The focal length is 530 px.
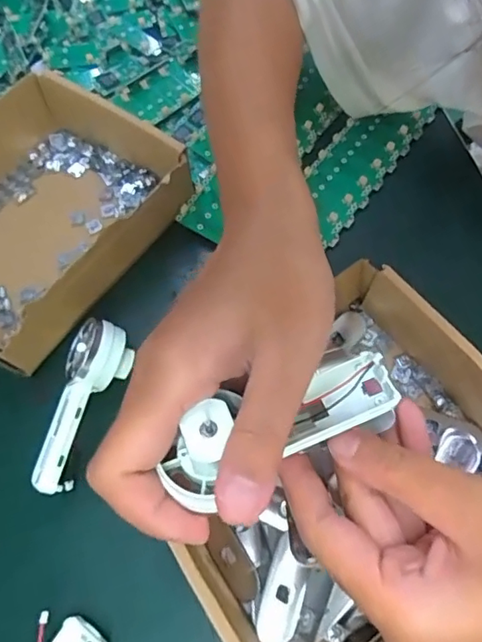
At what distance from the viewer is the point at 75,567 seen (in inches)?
11.51

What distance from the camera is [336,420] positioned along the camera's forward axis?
211 mm

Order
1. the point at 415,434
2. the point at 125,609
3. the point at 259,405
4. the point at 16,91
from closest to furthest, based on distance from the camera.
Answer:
the point at 259,405, the point at 415,434, the point at 125,609, the point at 16,91

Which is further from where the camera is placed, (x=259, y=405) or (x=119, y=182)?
(x=119, y=182)

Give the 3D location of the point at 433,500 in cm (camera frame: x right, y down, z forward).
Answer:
(6.7, 6.1, 18.8)

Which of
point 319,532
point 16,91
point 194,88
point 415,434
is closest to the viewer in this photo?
point 319,532

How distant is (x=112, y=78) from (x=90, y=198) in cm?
11.3

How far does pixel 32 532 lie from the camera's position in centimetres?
30.1

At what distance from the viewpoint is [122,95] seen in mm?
404

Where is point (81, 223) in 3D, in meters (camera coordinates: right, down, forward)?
(-0.112, -0.070, 0.371)

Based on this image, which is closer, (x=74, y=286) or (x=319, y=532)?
(x=319, y=532)

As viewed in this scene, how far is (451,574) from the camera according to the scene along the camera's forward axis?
0.572ft

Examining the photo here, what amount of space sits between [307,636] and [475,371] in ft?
0.490

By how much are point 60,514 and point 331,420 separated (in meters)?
0.171

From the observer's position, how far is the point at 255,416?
17.4cm

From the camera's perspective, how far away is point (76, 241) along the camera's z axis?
0.364 metres

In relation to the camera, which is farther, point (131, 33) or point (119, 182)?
point (131, 33)

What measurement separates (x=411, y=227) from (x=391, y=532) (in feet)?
0.832

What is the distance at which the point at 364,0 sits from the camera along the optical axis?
0.278 metres

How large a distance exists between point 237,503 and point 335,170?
0.271 meters

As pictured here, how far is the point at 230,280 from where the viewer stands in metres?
0.209

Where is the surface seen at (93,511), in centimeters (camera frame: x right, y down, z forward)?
(-7.8, 9.9, 30.1)

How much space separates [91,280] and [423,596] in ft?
0.751
